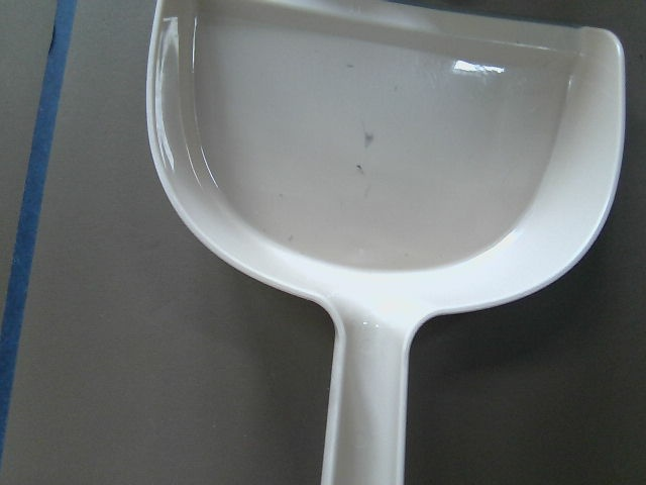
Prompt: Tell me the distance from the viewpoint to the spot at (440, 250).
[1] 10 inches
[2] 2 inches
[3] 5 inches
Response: [1] 10 inches

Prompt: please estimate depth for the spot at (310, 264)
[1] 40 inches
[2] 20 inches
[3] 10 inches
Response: [3] 10 inches

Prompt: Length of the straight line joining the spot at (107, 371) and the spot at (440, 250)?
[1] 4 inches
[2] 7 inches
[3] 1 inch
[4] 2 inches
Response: [2] 7 inches

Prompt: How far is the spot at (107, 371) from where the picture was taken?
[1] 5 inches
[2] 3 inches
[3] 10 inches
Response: [3] 10 inches

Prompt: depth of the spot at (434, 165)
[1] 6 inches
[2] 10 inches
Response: [2] 10 inches

